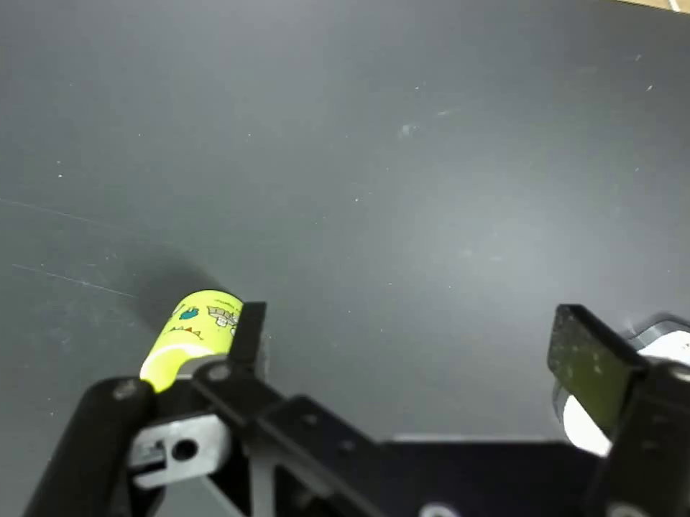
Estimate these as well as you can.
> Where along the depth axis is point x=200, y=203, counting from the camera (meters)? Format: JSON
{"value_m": 0.468}
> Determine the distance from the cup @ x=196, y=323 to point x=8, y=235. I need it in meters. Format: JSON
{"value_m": 0.207}
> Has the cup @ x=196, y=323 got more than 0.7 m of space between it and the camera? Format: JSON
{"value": false}
